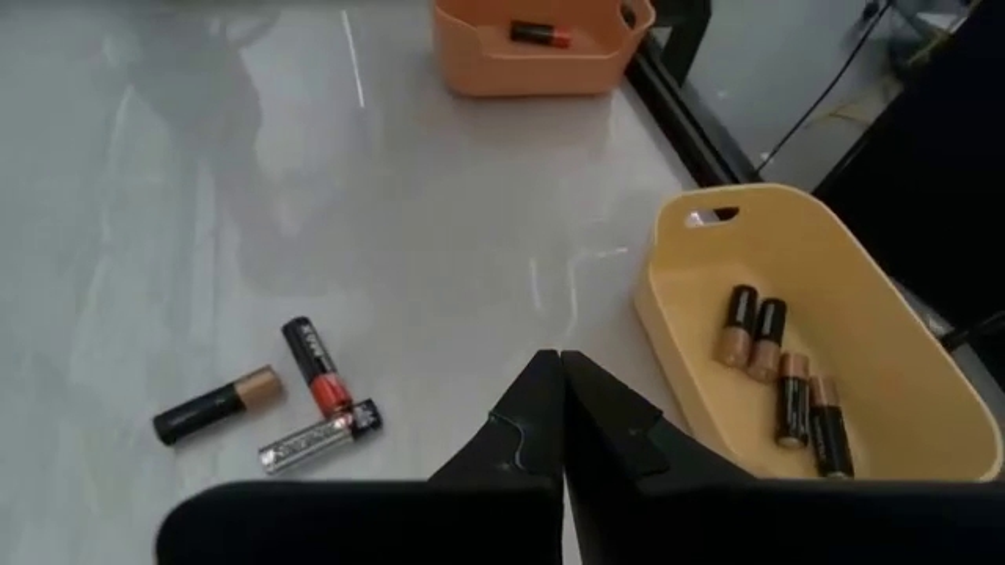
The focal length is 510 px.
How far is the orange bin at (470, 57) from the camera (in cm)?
35.8
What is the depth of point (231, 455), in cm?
21.2
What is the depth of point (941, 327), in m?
1.36
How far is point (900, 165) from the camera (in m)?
1.26
